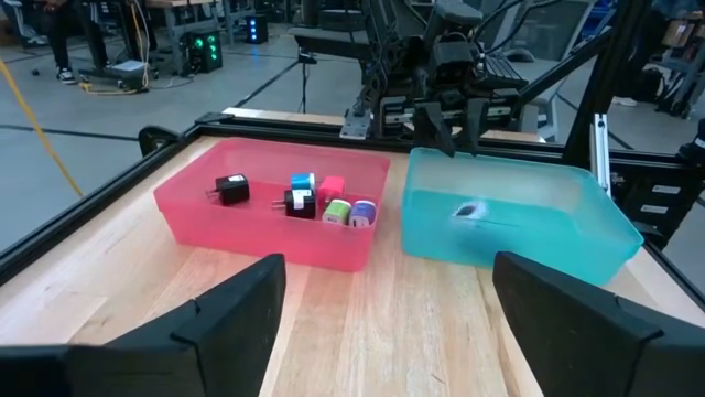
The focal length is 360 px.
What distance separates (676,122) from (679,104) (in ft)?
0.693

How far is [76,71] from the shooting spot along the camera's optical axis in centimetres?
379.6

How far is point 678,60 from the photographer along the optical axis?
3.533 m

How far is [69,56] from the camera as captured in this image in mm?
4109

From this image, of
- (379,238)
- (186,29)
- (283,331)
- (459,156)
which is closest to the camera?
(283,331)

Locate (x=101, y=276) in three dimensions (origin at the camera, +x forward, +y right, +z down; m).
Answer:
(0.374, -0.268, 0.078)

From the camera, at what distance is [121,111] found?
320.3 centimetres

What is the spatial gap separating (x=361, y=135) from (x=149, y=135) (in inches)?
15.38

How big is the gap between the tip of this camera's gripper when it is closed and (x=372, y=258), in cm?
31.5

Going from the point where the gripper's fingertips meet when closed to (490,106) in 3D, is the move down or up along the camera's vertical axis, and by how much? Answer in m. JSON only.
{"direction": "up", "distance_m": 0.147}

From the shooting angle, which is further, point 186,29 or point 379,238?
point 186,29

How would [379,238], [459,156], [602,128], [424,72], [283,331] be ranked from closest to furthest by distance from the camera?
1. [283,331]
2. [379,238]
3. [424,72]
4. [459,156]
5. [602,128]

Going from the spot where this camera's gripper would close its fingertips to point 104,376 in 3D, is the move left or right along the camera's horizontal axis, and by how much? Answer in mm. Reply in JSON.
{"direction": "left", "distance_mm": 39}

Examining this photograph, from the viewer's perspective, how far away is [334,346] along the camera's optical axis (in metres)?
0.319

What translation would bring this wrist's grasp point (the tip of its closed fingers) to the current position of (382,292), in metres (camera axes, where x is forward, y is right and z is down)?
(0.266, 0.019, 0.076)

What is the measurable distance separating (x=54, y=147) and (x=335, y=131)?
9.119 feet

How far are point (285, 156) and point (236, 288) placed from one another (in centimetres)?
46.9

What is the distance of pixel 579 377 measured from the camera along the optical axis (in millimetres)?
72

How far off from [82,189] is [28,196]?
0.818 feet

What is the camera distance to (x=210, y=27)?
462.7cm

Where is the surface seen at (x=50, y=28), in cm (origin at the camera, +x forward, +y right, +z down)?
(349.7, -301.7, -172.1)

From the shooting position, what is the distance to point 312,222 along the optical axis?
365 mm

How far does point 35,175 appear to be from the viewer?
7.083 feet

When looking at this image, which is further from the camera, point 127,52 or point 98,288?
point 127,52

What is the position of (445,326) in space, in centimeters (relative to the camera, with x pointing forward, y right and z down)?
(34.2, 8.7, 12.0)

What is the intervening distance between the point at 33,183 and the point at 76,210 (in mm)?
2251

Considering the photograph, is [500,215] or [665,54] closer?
[500,215]
